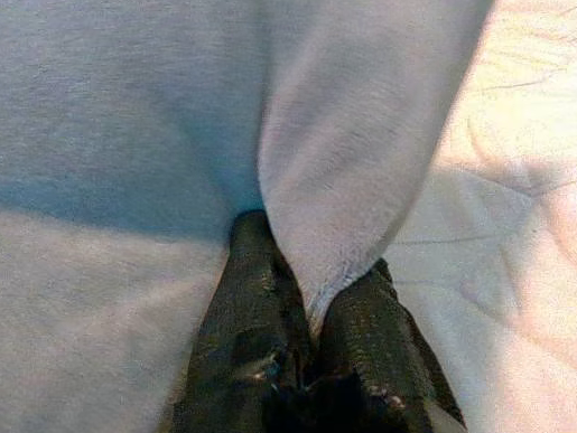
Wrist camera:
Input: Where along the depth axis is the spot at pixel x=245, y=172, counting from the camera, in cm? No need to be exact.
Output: 9
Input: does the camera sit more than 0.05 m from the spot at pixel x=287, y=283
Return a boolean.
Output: True
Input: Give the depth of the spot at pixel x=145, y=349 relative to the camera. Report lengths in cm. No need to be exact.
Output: 7
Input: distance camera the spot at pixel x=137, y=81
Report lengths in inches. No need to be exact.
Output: 3
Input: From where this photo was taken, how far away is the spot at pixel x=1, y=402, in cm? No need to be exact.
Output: 6
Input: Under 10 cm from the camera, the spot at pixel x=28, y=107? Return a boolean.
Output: True
